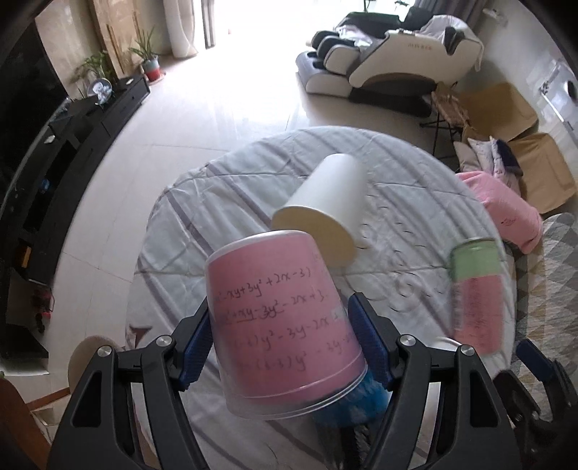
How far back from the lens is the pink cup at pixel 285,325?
76 mm
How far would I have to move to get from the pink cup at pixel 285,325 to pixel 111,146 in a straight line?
1659 mm
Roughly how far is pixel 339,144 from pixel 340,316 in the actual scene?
234 mm
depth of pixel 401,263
214 mm
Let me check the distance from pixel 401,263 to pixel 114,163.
1513 mm
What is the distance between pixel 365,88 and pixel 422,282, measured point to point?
1545 mm
